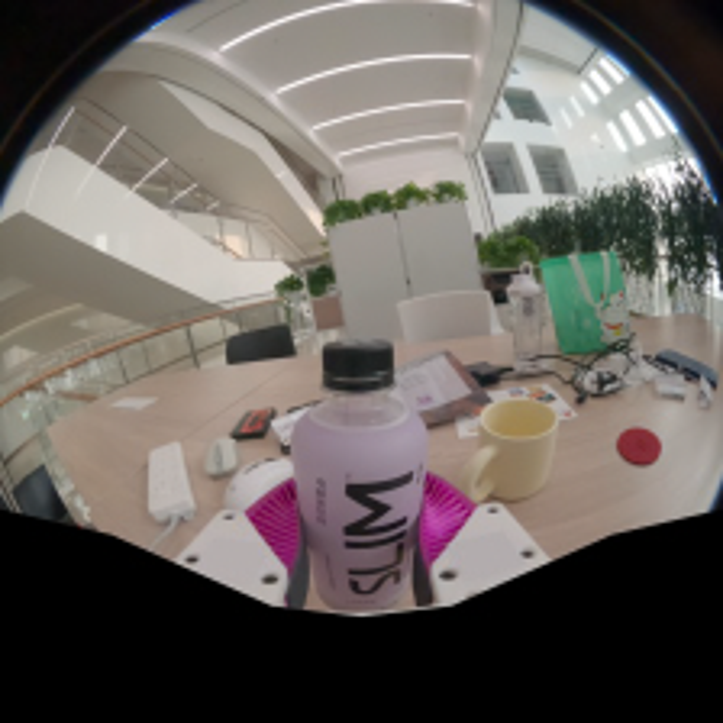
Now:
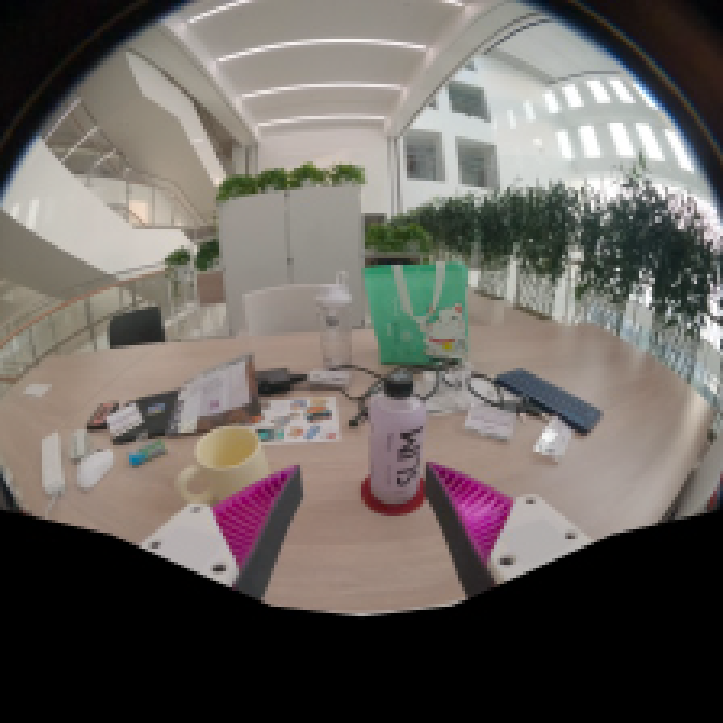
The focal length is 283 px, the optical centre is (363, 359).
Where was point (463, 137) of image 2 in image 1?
[532, 144]
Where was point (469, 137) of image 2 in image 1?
[538, 143]
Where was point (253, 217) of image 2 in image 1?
[365, 241]
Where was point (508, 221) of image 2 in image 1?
[601, 223]
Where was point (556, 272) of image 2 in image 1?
[651, 270]
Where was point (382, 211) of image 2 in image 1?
[478, 230]
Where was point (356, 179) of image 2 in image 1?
[458, 195]
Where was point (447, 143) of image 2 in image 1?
[520, 153]
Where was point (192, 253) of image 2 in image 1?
[302, 280]
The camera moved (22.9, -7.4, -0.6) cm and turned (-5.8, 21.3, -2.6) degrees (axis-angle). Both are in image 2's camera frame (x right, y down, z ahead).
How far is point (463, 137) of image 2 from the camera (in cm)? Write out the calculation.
In image 1: (532, 144)
Lens distortion: too large to triangulate
Depth ≈ 520.5 cm
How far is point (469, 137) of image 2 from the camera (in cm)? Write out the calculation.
In image 1: (538, 143)
Lens distortion: too large to triangulate
Depth ≈ 515.9 cm
